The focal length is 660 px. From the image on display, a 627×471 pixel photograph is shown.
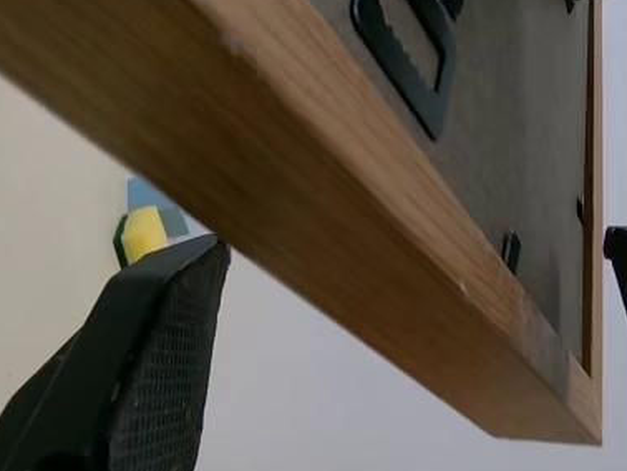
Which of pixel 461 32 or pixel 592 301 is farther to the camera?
pixel 592 301

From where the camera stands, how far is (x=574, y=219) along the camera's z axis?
5.32 inches

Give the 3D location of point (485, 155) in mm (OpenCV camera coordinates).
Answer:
(24, -11, 90)

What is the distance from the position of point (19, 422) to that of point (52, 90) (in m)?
0.032

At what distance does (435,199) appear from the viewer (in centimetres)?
7.0

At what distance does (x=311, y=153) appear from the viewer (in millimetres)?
57

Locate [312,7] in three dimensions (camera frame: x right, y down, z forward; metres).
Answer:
(0.000, -0.020, 0.057)

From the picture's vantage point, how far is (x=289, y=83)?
52 millimetres

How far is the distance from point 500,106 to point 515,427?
5.6 cm

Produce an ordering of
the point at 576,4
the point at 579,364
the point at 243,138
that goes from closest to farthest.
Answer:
the point at 243,138, the point at 579,364, the point at 576,4

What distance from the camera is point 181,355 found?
8.0cm

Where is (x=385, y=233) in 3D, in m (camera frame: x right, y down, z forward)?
(0.007, 0.000, 0.065)

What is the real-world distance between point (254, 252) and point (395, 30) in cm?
2.9

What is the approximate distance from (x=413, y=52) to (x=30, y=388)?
5.5 cm

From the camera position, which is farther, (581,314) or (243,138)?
(581,314)

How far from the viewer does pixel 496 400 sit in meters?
0.102

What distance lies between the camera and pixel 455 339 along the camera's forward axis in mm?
82

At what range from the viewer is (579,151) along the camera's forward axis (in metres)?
0.150

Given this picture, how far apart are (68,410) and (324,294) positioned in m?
0.029

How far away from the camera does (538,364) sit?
8.9cm

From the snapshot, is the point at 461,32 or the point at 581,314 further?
the point at 581,314

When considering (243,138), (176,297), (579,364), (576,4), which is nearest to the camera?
(243,138)

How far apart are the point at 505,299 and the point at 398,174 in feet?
0.089
